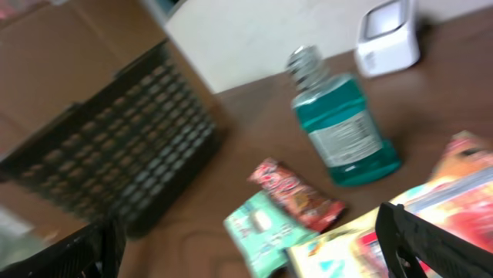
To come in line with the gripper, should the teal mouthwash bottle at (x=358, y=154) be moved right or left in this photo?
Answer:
left
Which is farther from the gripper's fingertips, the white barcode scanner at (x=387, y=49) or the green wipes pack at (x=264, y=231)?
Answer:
the white barcode scanner
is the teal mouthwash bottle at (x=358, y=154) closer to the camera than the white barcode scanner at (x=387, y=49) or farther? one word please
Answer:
closer
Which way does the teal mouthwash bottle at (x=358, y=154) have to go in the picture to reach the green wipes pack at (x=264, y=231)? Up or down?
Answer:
down
